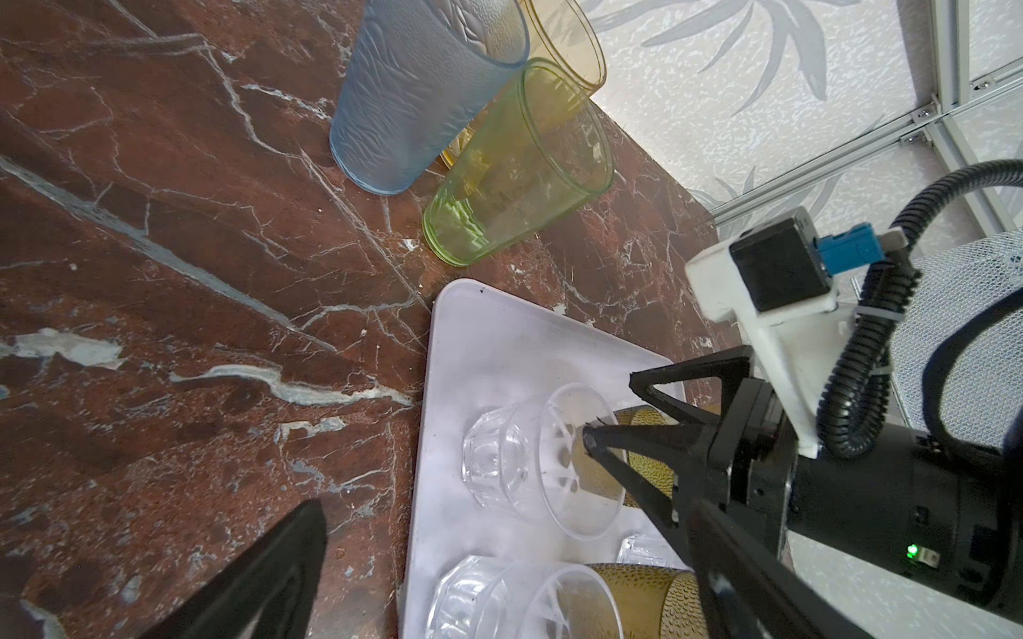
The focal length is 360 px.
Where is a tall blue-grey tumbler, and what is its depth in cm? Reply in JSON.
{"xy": [438, 54], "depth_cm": 17.5}
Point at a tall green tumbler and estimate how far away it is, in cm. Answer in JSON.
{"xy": [534, 165], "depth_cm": 20.0}
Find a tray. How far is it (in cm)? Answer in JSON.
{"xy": [509, 349], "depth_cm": 31.9}
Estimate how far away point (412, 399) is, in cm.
25.2
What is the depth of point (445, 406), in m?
0.264
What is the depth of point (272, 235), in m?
0.222
